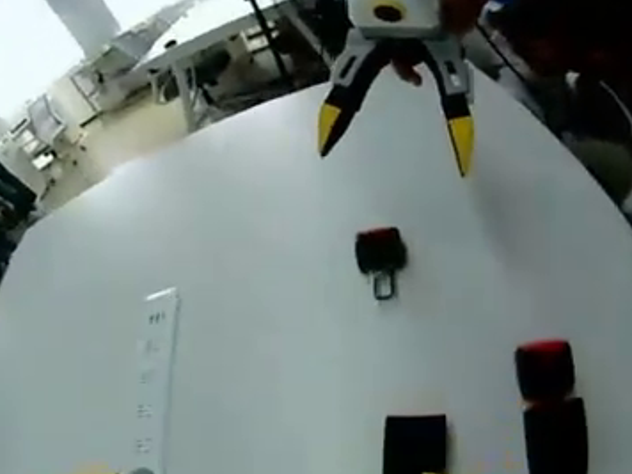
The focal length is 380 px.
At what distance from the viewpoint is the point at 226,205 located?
557 mm

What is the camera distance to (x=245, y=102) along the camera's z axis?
2354 mm

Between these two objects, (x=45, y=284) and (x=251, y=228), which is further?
(x=45, y=284)

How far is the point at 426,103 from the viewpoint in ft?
1.91

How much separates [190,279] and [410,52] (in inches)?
15.01

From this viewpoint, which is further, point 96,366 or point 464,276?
point 96,366

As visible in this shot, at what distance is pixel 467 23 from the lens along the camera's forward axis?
0.29m

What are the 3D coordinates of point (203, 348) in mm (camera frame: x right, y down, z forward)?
(-126, 124, 394)

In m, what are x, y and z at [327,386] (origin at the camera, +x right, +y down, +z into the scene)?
(0.013, 0.136, 0.326)

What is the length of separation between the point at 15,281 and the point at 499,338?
964mm

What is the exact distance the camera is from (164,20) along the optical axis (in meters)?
3.39

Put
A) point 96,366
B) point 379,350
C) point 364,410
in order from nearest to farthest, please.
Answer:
point 364,410 → point 379,350 → point 96,366

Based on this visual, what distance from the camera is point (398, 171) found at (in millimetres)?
490

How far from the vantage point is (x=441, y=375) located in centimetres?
30.1

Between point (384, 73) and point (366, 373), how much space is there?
0.59 meters

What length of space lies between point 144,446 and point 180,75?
1913 mm

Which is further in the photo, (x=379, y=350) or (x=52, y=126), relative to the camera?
(x=52, y=126)

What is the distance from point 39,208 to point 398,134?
10.930ft

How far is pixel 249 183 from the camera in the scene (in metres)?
0.57

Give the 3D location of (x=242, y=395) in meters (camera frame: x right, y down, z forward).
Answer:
(-0.071, 0.155, 0.342)

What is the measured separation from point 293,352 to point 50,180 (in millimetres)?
4260

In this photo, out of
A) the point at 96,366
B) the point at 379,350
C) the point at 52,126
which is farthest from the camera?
the point at 52,126

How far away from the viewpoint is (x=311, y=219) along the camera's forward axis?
47.8 cm
